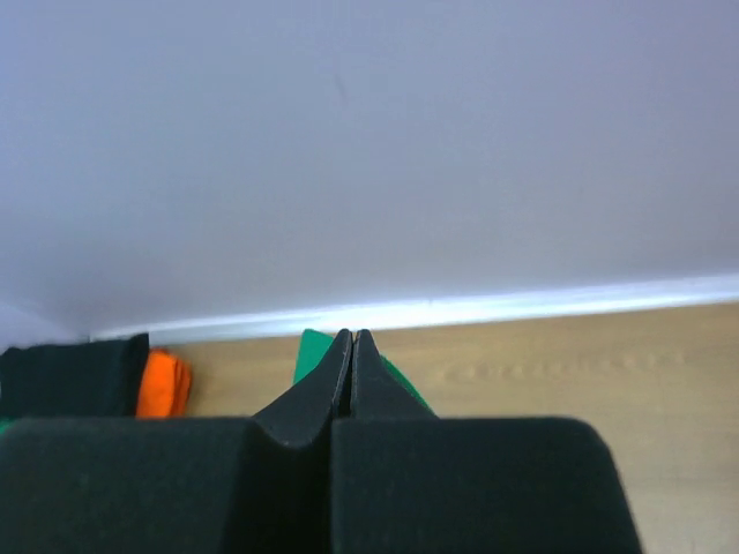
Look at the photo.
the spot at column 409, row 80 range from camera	29.3 centimeters.
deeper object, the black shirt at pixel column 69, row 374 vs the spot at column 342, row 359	The black shirt at pixel column 69, row 374.
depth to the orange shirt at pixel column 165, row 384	59.1 centimeters.
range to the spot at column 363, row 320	59.4 centimeters.
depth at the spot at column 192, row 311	66.5 centimeters.
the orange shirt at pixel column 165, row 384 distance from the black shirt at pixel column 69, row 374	13.5 centimeters.
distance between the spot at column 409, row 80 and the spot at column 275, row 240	24.1 centimeters.
